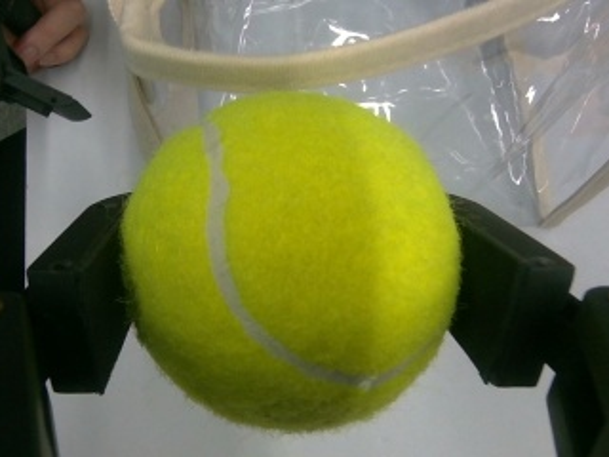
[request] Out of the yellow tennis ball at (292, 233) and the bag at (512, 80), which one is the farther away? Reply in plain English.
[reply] Looks like the bag.
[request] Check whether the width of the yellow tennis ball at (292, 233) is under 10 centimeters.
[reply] Yes.
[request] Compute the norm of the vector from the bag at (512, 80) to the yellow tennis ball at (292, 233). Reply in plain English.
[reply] I get 31.8 centimeters.
